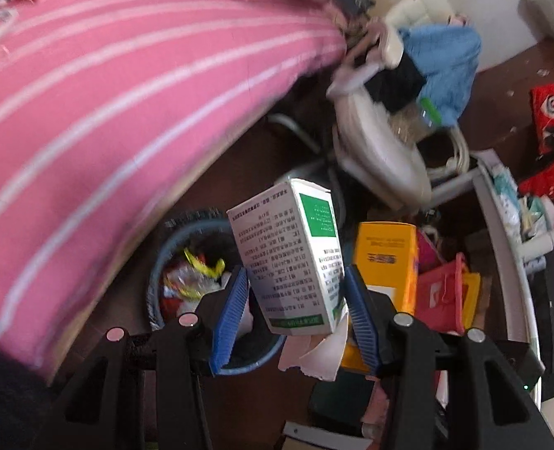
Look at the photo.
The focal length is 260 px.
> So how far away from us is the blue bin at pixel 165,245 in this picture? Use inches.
Roughly 14.6 inches from the viewpoint.
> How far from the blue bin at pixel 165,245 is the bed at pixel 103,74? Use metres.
Roughly 0.261 metres in a straight line.
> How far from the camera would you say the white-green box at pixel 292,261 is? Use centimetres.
That's 10.3 centimetres.
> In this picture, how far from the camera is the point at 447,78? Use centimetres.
Its depth is about 81.4 centimetres.
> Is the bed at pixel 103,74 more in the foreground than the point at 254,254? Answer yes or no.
No.
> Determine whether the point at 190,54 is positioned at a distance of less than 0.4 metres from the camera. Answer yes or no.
Yes.
